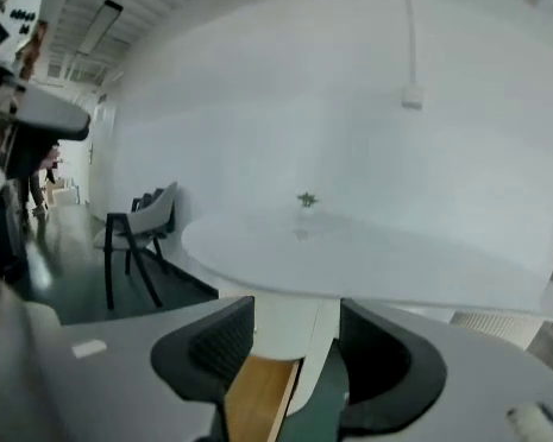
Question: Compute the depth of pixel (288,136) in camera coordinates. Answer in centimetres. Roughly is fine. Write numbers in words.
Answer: eighty-one centimetres

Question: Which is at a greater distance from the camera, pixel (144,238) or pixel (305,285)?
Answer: pixel (144,238)

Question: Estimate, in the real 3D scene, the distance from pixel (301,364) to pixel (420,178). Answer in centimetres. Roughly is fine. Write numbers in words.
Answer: eighty-two centimetres

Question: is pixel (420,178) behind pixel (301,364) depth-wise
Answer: yep

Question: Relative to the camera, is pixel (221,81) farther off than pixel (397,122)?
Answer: yep

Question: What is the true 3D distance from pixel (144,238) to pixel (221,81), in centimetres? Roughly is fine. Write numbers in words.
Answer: one hundred nine centimetres

